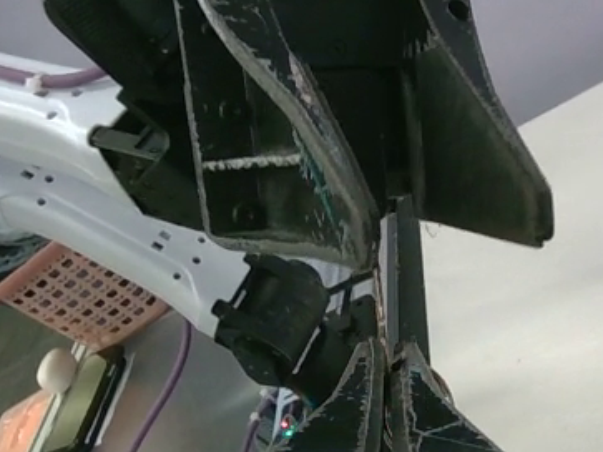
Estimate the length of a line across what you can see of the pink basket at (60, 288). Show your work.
True size ≈ 17.0 cm
Edges: (15, 270), (144, 325)
Size in the image = √((144 - 15)² + (325 - 270)²) = 140 px
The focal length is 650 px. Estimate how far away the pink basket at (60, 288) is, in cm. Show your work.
Distance = focal length × true size / size in the image = 650 × 17.0 / 140 = 78.9 cm
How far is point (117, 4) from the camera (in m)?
0.242
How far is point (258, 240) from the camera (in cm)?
18.3
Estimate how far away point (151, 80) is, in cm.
27.0
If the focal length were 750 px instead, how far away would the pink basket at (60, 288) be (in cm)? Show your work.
Distance = focal length × true size / size in the image = 750 × 17.0 / 140 = 91.1 cm
